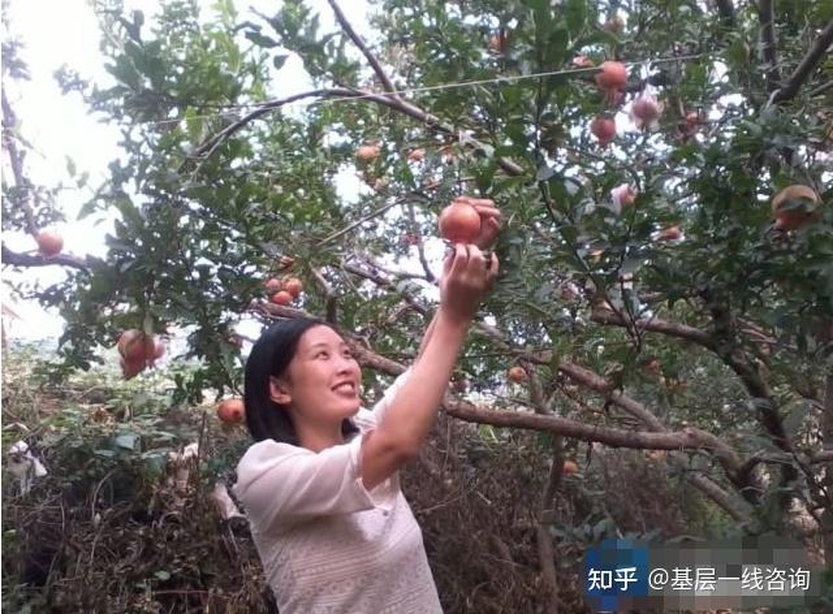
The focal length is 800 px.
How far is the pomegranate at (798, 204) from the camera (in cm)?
96.3
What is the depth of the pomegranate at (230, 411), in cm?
144.1
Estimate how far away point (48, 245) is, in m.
1.226
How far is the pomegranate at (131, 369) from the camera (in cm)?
120.1
